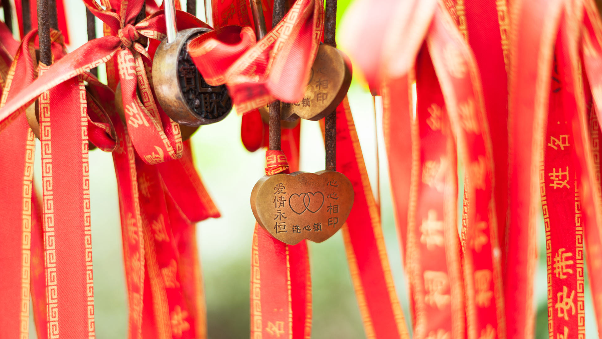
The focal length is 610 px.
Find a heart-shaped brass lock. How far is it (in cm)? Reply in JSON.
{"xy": [303, 204], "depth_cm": 35.0}
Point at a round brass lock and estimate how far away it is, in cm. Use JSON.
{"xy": [186, 84], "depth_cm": 34.7}
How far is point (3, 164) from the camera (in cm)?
39.5
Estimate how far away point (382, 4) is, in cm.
31.9
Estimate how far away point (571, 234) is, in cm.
34.4
